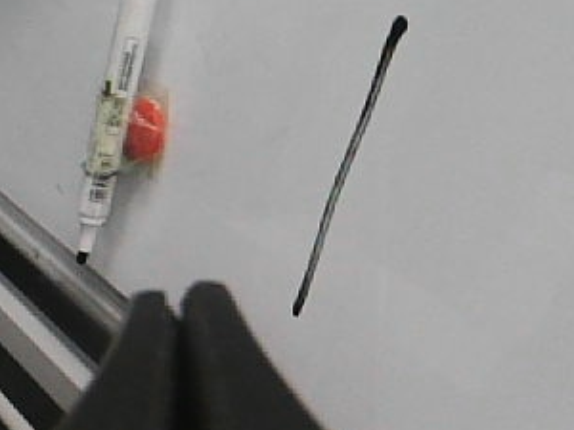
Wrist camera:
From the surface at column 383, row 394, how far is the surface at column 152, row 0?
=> 18.0 centimeters.
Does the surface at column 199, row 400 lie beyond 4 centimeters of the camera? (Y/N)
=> Y.
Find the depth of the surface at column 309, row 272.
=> 36.0 centimeters.
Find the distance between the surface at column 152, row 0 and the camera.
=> 38.3 centimeters.
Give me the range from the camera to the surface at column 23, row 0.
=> 47.3 centimeters.
